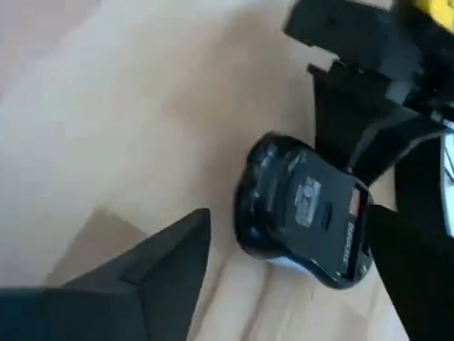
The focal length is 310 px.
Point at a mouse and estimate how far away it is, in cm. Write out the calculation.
Position in the image: (305, 213)
Edge pixels: (289, 259), (329, 163)
Apparent span = √((329 − 289)² + (259 − 163)²) = 104 px
Real span ≈ 5.3 cm
Depth = focal length × real span / apparent span = 310 × 5.3 / 104 = 15.8 cm
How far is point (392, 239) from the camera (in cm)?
8.6
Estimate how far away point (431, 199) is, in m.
0.278
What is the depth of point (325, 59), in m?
0.208
